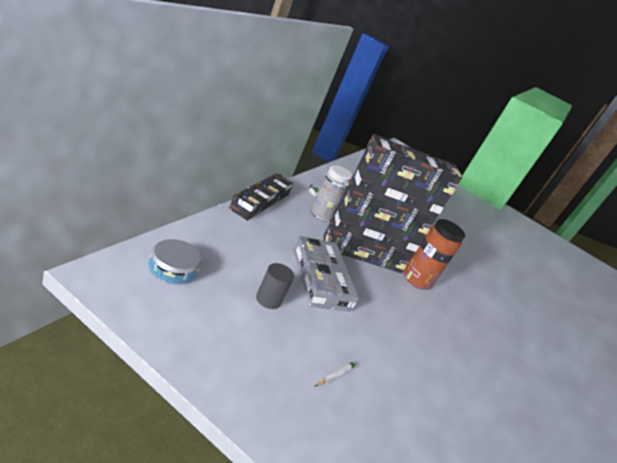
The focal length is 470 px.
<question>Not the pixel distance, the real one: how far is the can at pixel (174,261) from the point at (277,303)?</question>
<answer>about 18.6 centimetres</answer>
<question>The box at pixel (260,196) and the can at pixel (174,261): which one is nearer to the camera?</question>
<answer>the can</answer>
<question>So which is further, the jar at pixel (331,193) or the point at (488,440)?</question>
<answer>the jar at pixel (331,193)</answer>
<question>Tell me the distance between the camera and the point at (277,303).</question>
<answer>about 81.6 centimetres</answer>
